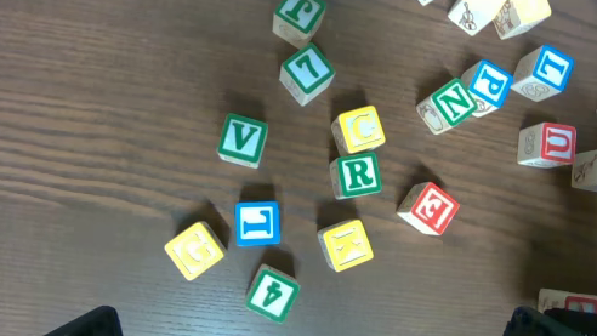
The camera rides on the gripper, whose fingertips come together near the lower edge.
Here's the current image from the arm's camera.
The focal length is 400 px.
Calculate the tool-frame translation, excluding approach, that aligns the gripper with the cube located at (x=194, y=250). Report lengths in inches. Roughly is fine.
left: 3; down: 3

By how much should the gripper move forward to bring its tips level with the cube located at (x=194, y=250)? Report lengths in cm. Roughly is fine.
15

